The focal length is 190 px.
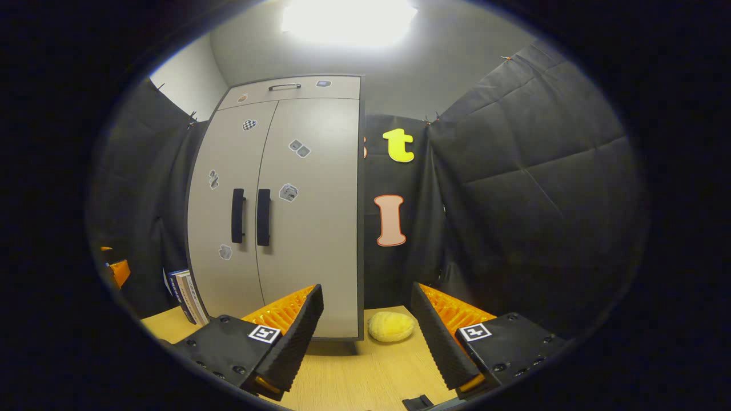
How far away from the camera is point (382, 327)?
608 mm

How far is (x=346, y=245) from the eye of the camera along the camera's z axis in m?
0.43

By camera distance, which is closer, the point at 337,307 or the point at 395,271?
the point at 337,307

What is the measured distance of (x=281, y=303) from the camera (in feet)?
0.35

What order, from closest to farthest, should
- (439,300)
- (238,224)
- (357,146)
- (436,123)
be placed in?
(439,300), (238,224), (357,146), (436,123)

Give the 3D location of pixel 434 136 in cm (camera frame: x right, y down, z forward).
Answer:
(44.5, -54.9, 105.4)

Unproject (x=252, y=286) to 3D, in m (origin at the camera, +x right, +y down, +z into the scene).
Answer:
(-0.306, 0.234, 0.380)

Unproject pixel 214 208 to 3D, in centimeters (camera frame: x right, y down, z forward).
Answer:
(-43.3, -0.6, 38.9)

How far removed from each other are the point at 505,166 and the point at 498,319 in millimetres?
731

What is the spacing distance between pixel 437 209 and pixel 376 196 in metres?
0.38

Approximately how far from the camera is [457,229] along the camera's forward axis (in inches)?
35.51

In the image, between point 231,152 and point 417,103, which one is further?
point 417,103

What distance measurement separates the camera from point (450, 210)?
0.96 m

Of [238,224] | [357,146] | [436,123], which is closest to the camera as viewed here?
[238,224]

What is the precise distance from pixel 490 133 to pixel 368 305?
124.3cm

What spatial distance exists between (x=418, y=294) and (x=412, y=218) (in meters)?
0.97

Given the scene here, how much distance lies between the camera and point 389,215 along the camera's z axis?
3.473 feet

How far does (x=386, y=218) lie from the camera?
105.5 centimetres

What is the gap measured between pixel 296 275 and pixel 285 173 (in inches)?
11.66

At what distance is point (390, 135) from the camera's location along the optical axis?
43.52 inches

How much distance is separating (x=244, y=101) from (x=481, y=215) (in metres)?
1.10

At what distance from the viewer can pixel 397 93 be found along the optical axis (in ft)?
3.64
